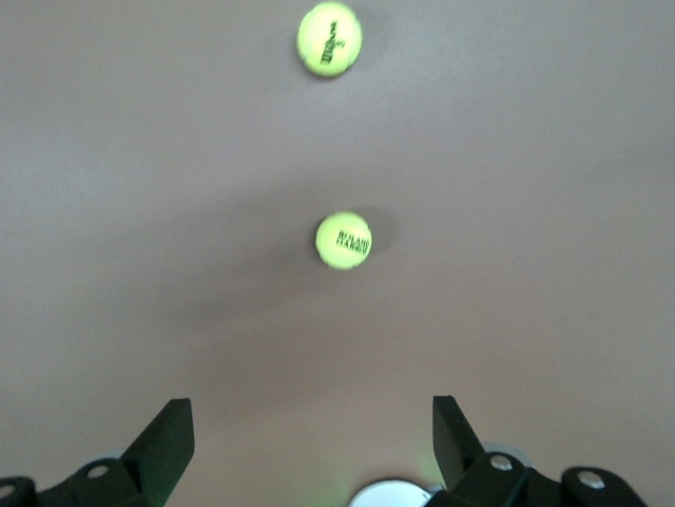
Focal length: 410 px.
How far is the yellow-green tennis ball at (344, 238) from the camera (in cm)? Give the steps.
True span ~ 6.8 cm
Opposite edges: (344, 212), (344, 268)
Span in the image = 268 - 212 = 56 px
Depth = focal length * true span / span in the image = 410 * 6.8 / 56 = 49.8 cm
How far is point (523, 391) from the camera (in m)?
0.626
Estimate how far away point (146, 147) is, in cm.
50.0
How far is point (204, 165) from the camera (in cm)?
50.9
